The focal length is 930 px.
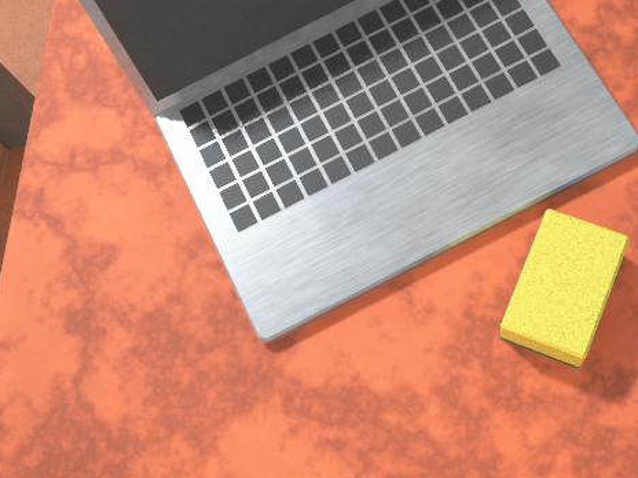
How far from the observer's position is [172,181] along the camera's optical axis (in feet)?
2.325

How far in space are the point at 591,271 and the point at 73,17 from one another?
0.461m

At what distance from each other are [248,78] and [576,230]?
0.272 meters

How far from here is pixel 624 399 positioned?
23.82 inches

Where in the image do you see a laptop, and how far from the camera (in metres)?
(343, 91), 0.694 metres

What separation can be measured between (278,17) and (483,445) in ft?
1.123

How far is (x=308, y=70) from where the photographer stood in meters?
0.704

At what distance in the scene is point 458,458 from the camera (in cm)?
61.1

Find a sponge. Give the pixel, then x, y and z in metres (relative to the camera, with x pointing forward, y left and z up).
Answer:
(564,287), at (0.595, -0.158, -0.031)

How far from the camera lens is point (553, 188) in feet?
2.116

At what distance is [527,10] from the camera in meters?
0.691

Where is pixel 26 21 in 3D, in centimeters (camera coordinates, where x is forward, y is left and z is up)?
(187.7, 58.0, 43.3)

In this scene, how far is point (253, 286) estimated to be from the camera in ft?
2.163

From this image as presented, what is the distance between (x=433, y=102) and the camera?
0.680m

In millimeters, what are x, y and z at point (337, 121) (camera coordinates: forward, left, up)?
(687, -14, 87)
